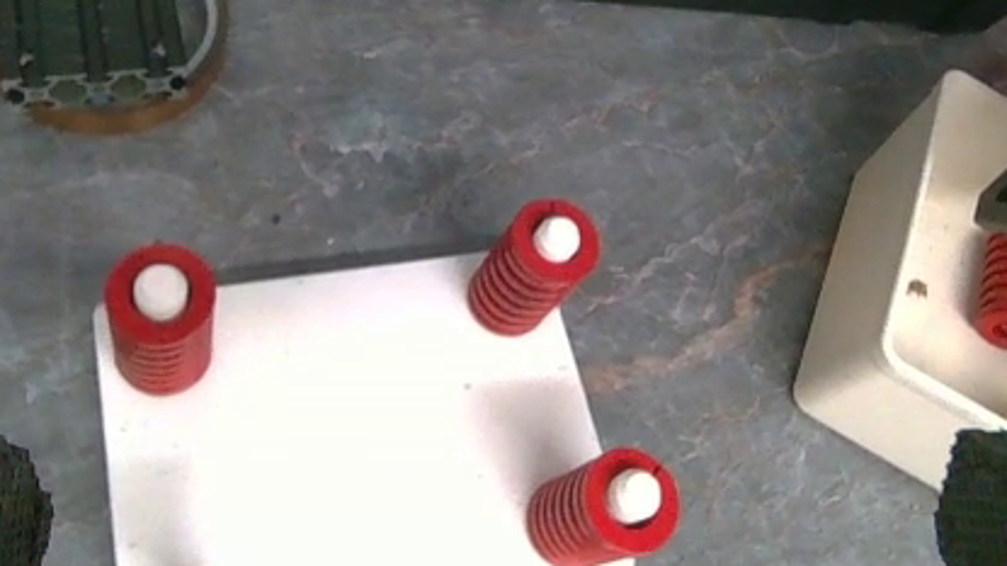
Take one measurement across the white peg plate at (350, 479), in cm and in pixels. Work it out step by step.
Real size ≈ 15.8 cm
Edges: (112, 513), (583, 387)
Size in pixels = √((583 − 112)² + (513 − 387)²) = 488 px
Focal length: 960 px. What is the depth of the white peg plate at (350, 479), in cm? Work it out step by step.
Depth = focal length × real size / size in pixels = 960 × 15.8 / 488 = 31.1 cm
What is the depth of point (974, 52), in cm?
51.9
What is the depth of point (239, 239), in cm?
34.3
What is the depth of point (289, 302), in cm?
32.2
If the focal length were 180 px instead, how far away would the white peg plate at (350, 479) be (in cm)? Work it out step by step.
Depth = focal length × real size / size in pixels = 180 × 15.8 / 488 = 5.8 cm
